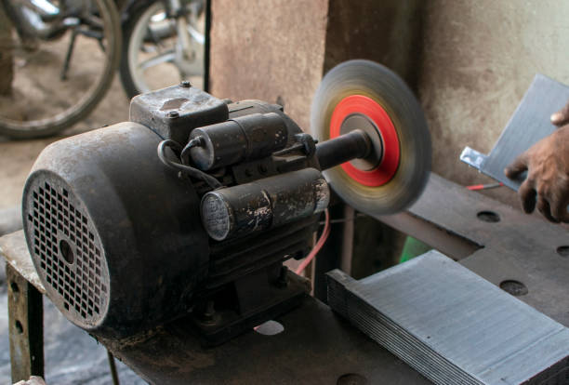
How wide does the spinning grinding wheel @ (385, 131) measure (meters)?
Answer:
~0.184 m.
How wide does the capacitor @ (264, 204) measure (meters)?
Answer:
~0.046 m.
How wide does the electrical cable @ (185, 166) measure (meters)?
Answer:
~0.007 m.
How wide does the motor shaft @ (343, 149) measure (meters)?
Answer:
~0.031 m.
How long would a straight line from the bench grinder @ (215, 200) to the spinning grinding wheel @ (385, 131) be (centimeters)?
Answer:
~28.7 cm.
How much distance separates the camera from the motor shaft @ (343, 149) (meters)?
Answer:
~1.056 m.
